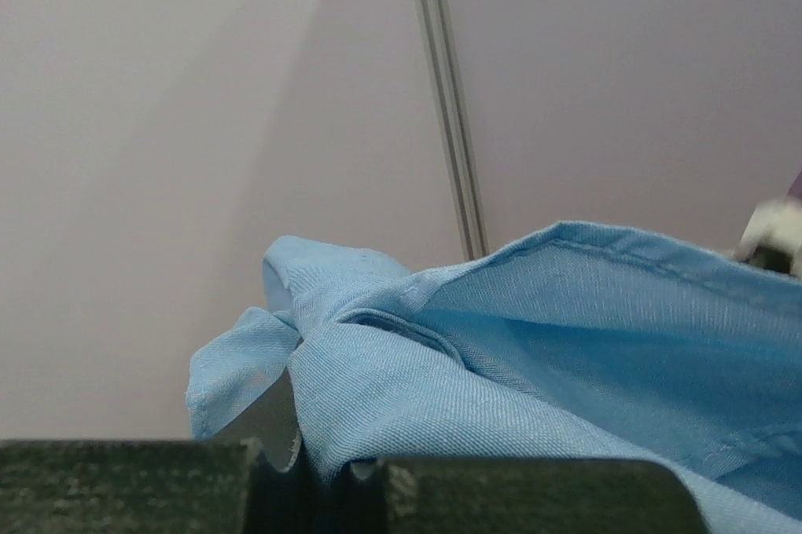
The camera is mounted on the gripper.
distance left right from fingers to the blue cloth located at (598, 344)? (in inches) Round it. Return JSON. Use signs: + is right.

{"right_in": 3}

